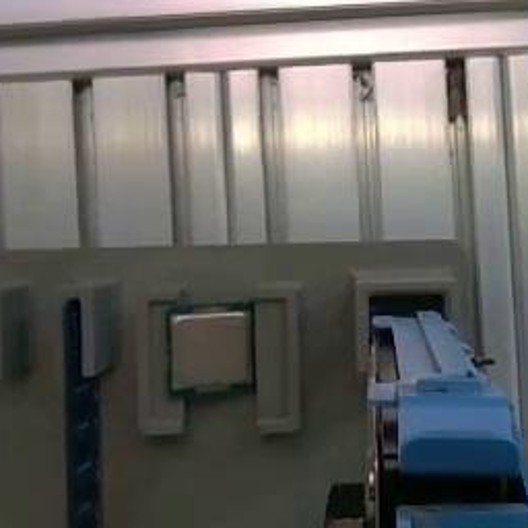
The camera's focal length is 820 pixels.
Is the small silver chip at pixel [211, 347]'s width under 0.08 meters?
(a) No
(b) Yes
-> b
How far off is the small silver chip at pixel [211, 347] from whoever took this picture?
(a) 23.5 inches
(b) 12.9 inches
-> b
